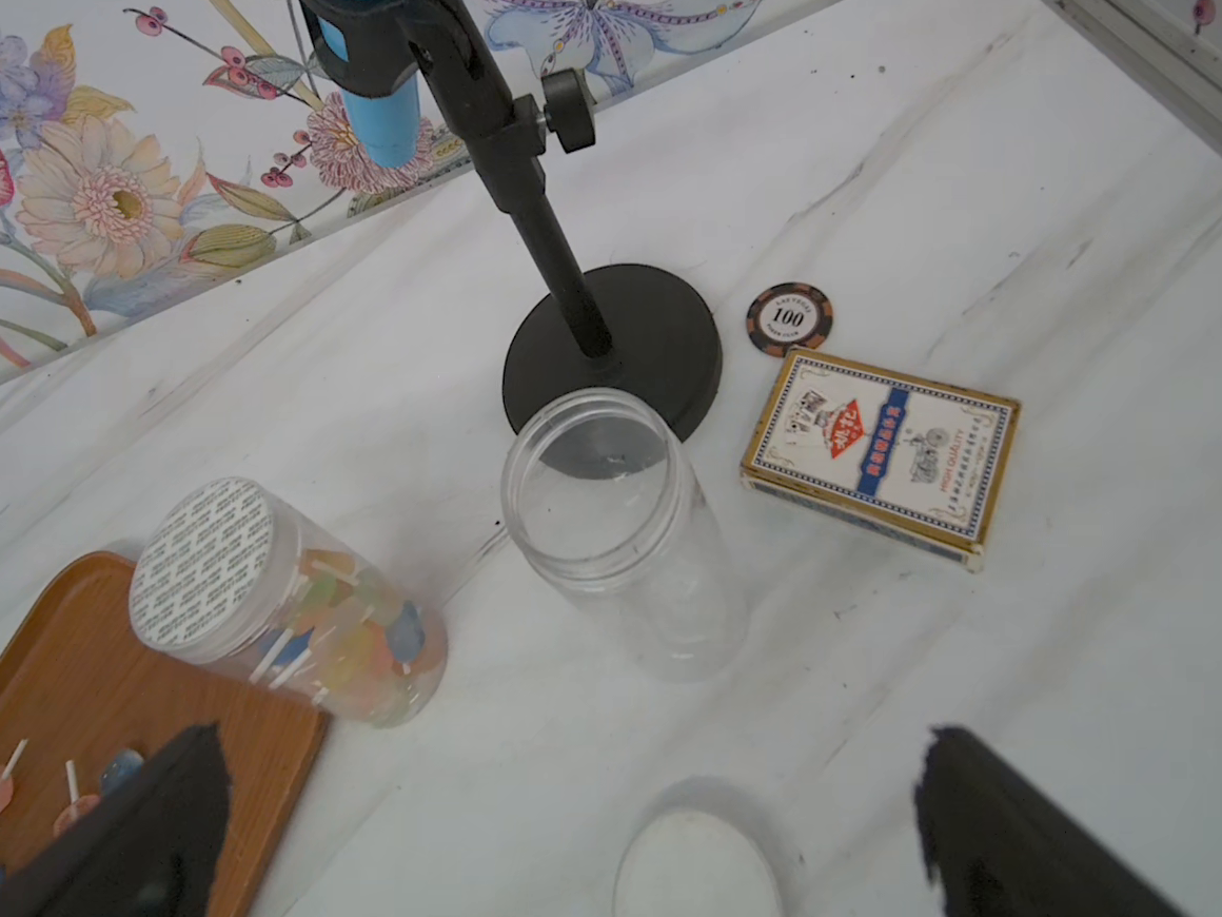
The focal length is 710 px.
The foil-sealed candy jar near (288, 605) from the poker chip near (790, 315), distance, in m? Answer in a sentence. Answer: A straight line from the foil-sealed candy jar near (288, 605) to the poker chip near (790, 315) would be 0.243 m long.
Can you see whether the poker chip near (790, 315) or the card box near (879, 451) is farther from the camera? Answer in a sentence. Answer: Of the poker chip near (790, 315) and the card box near (879, 451), the more remote from the camera is the poker chip.
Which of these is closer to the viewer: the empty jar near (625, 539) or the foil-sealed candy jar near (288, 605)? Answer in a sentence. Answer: Of the two, the empty jar near (625, 539) and the foil-sealed candy jar near (288, 605), the one nearest the camera is the empty jar.
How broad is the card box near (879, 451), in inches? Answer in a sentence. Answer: The estimated width of the card box near (879, 451) is 2.4 in.
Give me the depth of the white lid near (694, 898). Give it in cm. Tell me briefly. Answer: The depth of the white lid near (694, 898) is 22.5 cm.
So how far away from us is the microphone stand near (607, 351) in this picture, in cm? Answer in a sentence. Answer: Measured from the camera, the microphone stand near (607, 351) is 33.8 cm away.
